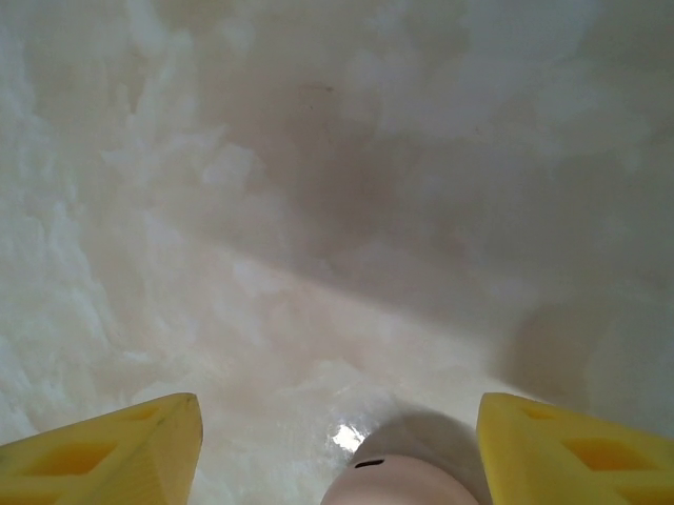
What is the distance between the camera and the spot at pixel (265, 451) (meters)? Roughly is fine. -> approximately 0.14 metres
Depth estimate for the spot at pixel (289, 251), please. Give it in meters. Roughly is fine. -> approximately 0.13 metres
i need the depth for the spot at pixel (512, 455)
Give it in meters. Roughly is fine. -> approximately 0.08 metres
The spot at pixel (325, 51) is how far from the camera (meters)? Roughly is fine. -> approximately 0.11 metres
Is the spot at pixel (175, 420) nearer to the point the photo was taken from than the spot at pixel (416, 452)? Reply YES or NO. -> YES
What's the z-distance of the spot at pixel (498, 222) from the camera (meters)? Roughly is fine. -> approximately 0.10 metres
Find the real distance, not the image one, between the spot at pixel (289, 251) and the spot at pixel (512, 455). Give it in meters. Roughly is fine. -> approximately 0.08 metres
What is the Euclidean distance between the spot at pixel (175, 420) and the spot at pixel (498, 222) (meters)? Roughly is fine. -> approximately 0.08 metres
